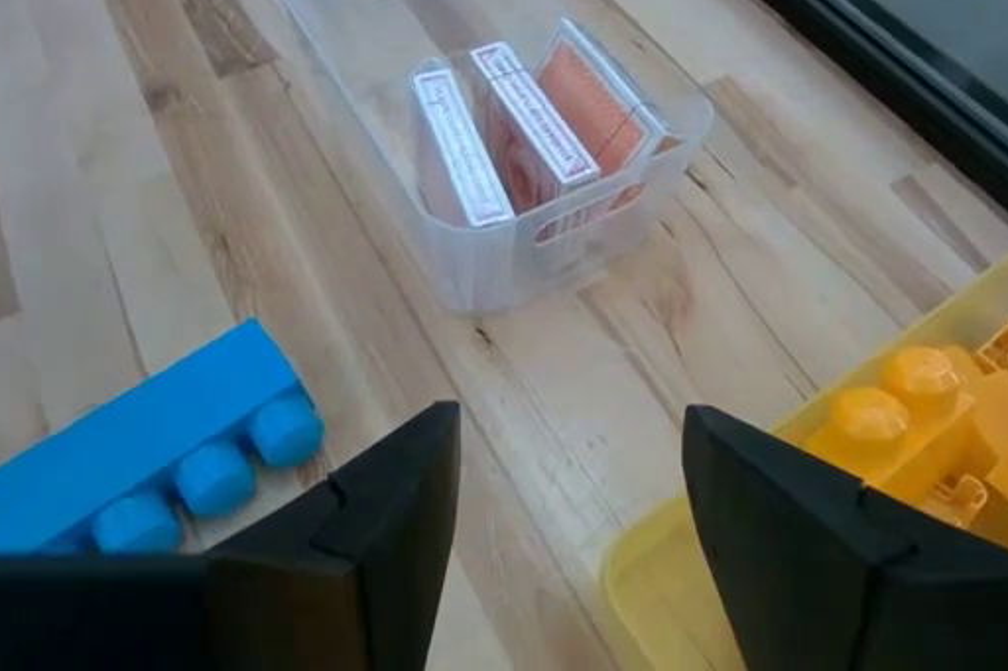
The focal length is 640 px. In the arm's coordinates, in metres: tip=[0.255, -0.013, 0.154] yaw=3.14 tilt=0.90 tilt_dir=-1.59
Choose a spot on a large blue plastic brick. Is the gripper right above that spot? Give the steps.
Large blue plastic brick: at (77, 496)
Spot straight below the gripper: (527, 591)
Gap right in the image ≈ -0.169 m
Gap up in the image ≈ 0.027 m
Image right, in the arm's axes = (cos(yaw), sin(yaw)) = (cos(3.14), sin(3.14)) = (-1.000, 0.002)
Image up, in the arm's axes = (-sin(yaw), cos(yaw)) = (-0.002, -1.000)
Move = gap right · image right + gap up · image up = -0.169 · (-1.000, 0.002) + 0.027 · (-0.002, -1.000) = (0.169, -0.027) m
Target = tip + move = (0.255, -0.013) + (0.169, -0.027) = (0.424, -0.040) m
Length of the move = √(0.169² + (-0.027)²) = 0.171 m
Lined up (within 0.02 m)? 0.171 ≥ 0.02, so no
